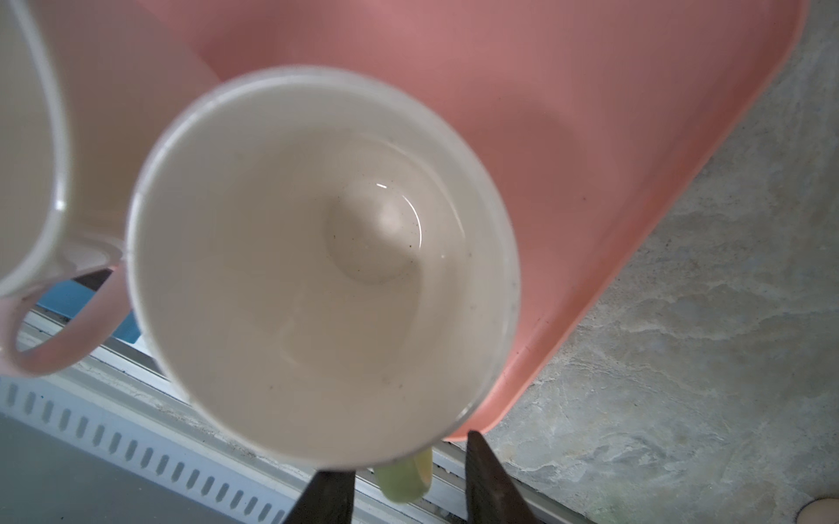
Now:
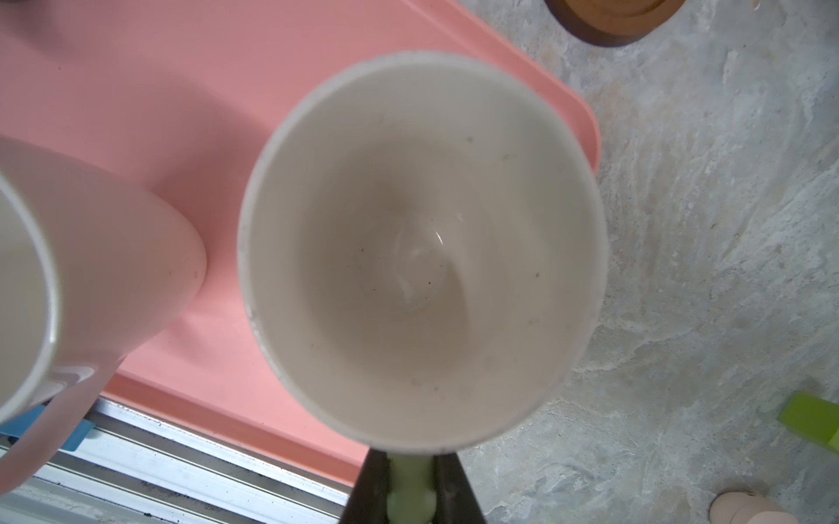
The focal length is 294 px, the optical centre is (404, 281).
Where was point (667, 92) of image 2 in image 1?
out of view
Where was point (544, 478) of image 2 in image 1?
[606, 447]
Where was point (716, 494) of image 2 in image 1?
[813, 498]
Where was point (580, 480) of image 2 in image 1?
[648, 455]
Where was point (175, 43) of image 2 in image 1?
out of view
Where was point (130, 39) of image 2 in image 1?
out of view
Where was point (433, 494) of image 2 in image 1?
moved
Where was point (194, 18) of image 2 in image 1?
out of view
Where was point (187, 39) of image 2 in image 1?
out of view
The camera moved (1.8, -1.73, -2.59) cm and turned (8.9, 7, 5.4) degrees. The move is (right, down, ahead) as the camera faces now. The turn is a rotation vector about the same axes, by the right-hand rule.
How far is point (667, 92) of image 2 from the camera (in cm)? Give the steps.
Match in image 1: out of view, so can't triangulate
Depth by eye ≈ 20.1 cm
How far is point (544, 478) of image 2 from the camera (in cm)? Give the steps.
Match in image 1: (606, 447)
Lens distortion: small, but non-square pixels can throw off triangulation
Depth by eye ≈ 22.9 cm
